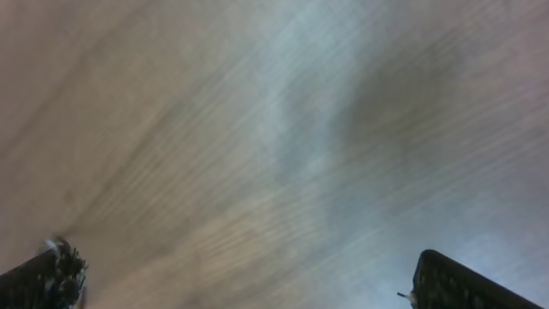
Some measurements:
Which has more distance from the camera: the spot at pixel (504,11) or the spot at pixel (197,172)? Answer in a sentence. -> Between the spot at pixel (197,172) and the spot at pixel (504,11), the one lying at greater depth is the spot at pixel (197,172).
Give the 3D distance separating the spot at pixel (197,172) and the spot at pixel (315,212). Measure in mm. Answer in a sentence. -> Going straight from the spot at pixel (197,172) to the spot at pixel (315,212) covers 119mm.
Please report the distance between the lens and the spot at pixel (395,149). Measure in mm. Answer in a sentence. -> The distance between the lens and the spot at pixel (395,149) is 288mm.
